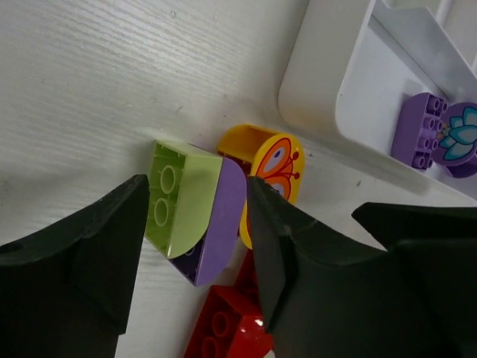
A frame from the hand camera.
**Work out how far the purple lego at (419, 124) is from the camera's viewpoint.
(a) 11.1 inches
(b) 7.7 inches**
(a)

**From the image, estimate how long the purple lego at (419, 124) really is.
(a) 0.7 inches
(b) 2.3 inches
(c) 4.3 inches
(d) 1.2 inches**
(b)

